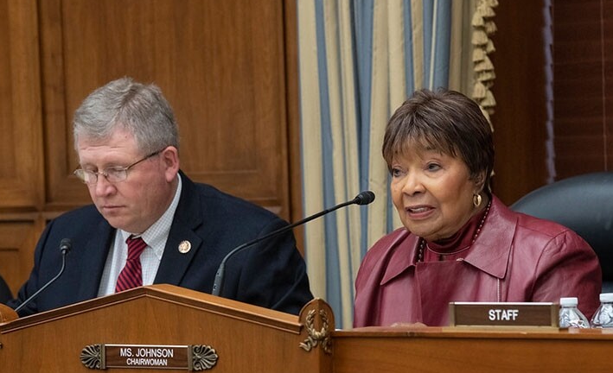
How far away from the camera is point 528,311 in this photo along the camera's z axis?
3140 millimetres

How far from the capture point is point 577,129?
7.72m

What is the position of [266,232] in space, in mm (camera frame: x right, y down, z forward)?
(-99, 115, 5628)

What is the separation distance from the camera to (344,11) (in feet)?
23.4

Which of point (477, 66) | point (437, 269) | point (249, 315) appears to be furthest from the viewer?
point (477, 66)

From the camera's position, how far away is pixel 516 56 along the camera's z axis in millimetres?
7496

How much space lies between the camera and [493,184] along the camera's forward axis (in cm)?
714

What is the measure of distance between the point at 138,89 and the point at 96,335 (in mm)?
2175

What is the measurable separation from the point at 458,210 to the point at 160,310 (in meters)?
1.38

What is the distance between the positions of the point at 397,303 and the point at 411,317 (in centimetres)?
9

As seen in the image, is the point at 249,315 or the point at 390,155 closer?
the point at 249,315

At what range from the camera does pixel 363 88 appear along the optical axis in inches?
280

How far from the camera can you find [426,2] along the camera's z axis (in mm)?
6890

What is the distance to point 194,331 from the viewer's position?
11.4 ft

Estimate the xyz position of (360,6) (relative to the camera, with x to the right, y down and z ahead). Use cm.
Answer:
(17, -57, 712)

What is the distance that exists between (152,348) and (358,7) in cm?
375

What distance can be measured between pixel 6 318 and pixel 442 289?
1248 millimetres

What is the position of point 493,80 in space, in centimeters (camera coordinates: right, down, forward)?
(57, -32, 689)

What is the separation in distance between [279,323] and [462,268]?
1450 millimetres

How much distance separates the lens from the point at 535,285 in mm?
4610

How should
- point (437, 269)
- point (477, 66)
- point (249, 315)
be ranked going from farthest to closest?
point (477, 66) > point (437, 269) > point (249, 315)

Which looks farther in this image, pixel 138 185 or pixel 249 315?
pixel 138 185

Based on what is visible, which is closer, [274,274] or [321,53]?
[274,274]
